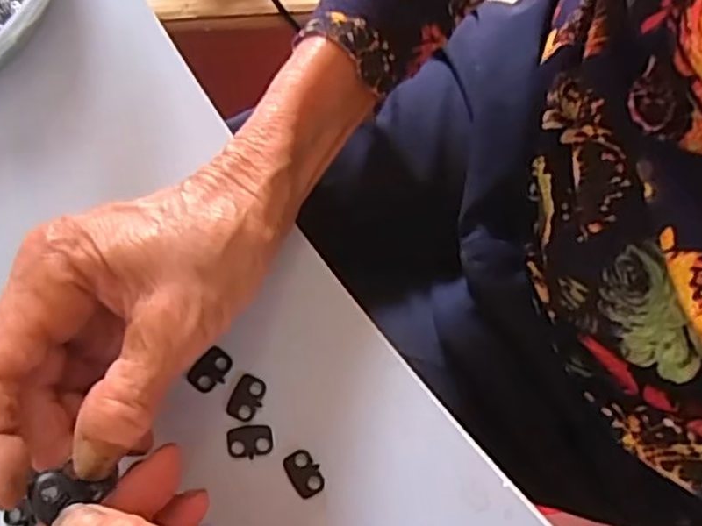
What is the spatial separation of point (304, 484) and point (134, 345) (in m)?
0.098

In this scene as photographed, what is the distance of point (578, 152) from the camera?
0.343m

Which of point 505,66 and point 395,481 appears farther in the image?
point 505,66

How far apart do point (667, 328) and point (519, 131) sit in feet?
0.457

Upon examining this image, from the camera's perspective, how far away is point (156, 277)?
21.7cm

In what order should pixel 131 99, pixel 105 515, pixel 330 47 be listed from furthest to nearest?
pixel 131 99 > pixel 330 47 > pixel 105 515

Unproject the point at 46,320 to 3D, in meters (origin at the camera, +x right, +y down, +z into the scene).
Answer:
(-0.097, 0.018, 0.212)

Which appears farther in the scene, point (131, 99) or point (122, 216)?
point (131, 99)

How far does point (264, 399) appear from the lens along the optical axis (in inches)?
10.91

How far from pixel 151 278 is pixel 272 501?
0.109 meters

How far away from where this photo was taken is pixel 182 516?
238 mm

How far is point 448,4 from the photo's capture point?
0.300 m

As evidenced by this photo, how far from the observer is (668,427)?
1.146 ft

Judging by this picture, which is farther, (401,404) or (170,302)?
(401,404)

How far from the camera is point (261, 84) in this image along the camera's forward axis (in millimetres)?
591

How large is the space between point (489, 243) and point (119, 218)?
25.5cm

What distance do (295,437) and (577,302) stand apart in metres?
0.163

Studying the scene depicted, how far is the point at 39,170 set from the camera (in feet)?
0.943

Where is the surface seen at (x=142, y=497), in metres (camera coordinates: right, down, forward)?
(-0.070, 0.079, 0.225)

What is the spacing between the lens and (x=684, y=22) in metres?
0.266

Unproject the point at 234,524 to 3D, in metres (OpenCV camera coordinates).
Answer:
(-0.046, 0.103, 0.265)

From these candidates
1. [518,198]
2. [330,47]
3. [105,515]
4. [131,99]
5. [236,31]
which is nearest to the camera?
[105,515]

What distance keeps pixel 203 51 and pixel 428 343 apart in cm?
32.4
